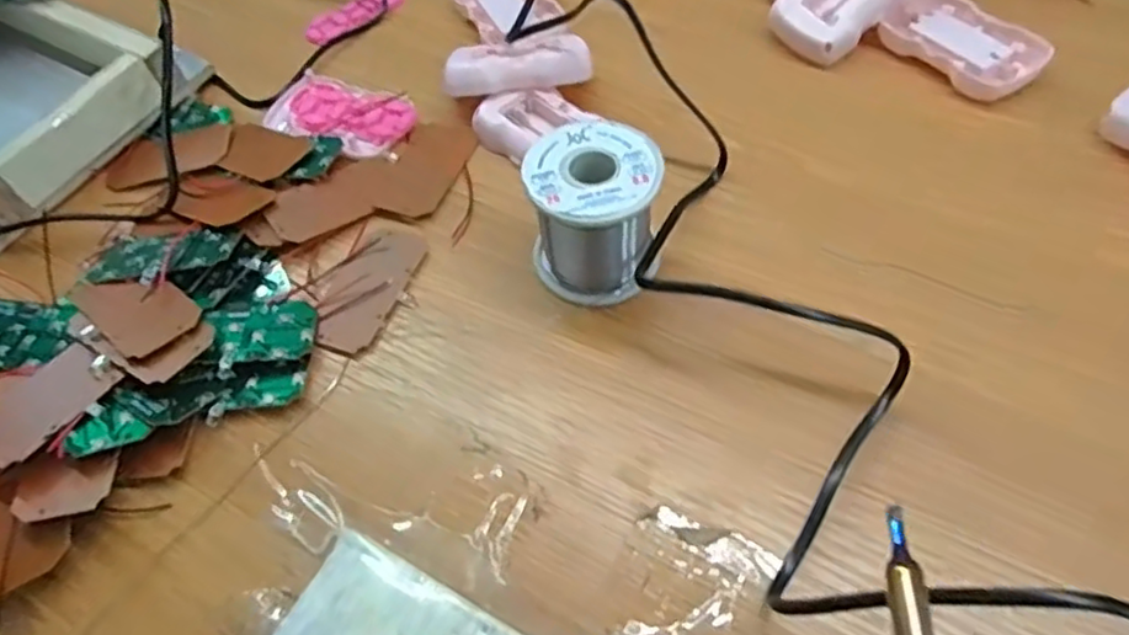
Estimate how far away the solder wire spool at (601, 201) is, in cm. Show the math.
Endpoints: (592, 118), (592, 305)
Actual span ≈ 8.9 cm
Span in pixels = 305 − 118 = 187 px
Focal length ≈ 780 px
Distance from the camera = focal length × actual span / span in pixels = 780 × 8.9 / 187 = 37.1 cm
